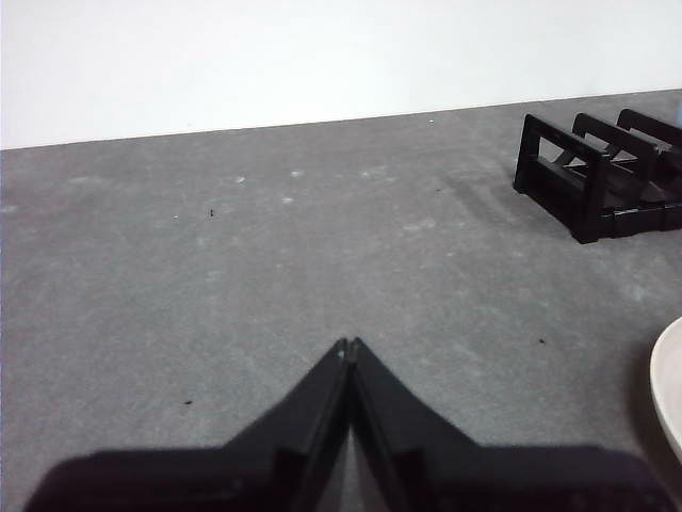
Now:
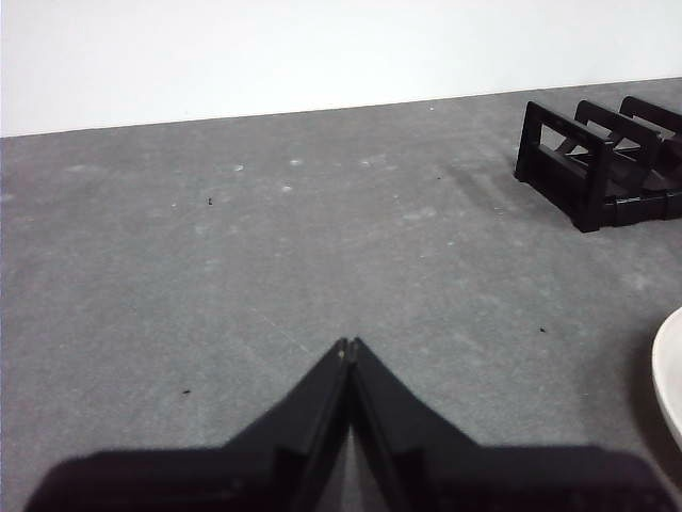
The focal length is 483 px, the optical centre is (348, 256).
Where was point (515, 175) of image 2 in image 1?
[514, 187]
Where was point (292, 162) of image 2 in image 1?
[293, 174]
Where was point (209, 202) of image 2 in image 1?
[211, 213]
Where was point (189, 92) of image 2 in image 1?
[191, 104]
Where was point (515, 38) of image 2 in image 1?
[513, 52]
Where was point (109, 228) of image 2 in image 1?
[111, 240]
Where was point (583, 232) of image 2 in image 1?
[582, 243]
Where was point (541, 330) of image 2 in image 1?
[541, 341]
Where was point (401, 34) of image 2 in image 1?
[400, 48]
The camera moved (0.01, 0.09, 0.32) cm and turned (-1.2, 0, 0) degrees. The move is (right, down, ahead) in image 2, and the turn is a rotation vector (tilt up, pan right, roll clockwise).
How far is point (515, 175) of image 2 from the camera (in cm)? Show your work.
Same point in image 1: (514, 187)
Lens distortion: small
With the camera's turn undone = (514, 187) rotated by (1.2, 0, 0) degrees = (515, 177)
Disparity in y = 177 - 175 = 2 px, too small to triangulate
Depth by eye ≈ 50.9 cm
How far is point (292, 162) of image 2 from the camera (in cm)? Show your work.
Same point in image 1: (293, 174)
Lens distortion: small
With the camera's turn undone = (293, 174) rotated by (1.2, 0, 0) degrees = (293, 164)
Disparity in y = 164 - 162 = 2 px, too small to triangulate
Depth by eye ≈ 56.4 cm
